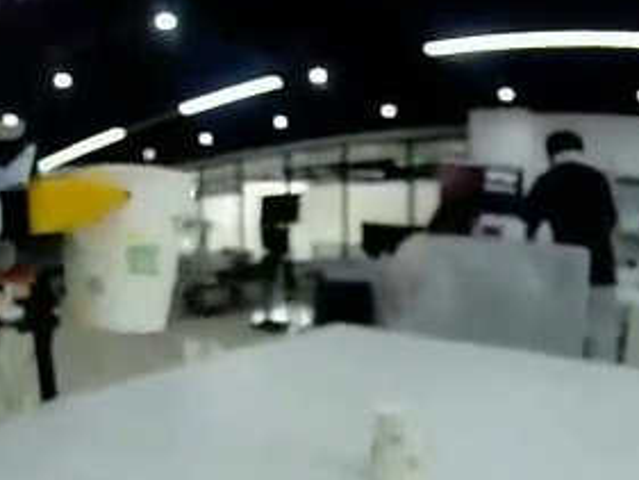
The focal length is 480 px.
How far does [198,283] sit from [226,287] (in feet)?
1.173

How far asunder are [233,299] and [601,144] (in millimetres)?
4748

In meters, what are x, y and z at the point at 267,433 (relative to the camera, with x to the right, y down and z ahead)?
(-0.062, 0.239, 0.562)

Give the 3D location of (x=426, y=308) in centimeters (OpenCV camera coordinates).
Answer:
(28.0, 16.9, 123.2)

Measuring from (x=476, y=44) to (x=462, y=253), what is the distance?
112.97 inches

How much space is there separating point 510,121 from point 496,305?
4.488 m

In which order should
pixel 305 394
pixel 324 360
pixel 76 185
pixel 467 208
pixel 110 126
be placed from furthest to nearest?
pixel 110 126
pixel 467 208
pixel 324 360
pixel 305 394
pixel 76 185

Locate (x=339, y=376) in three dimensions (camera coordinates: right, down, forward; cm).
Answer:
(3.9, 23.8, 82.7)

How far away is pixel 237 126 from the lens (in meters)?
6.225

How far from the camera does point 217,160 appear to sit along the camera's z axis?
6249mm

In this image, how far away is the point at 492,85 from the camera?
493.7 centimetres

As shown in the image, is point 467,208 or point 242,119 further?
point 242,119

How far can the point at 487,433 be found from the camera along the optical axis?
57.1 cm

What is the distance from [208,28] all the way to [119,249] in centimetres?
404.5

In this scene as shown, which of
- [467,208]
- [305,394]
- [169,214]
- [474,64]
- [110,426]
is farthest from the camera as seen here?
[474,64]

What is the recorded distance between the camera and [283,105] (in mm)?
6162

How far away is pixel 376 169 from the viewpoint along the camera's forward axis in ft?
20.563

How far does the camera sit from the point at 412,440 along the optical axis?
1.356 ft

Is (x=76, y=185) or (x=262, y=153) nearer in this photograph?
(x=76, y=185)

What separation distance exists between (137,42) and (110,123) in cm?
231.8

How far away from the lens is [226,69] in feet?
15.274

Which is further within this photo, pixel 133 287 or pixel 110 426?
pixel 110 426

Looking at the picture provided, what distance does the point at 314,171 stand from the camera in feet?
21.393
